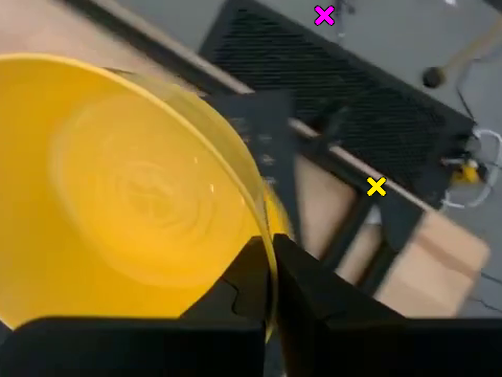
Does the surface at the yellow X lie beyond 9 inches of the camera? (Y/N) Y
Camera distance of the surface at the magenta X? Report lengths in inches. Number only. 50.3
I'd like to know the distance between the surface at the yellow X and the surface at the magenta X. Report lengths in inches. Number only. 42.7
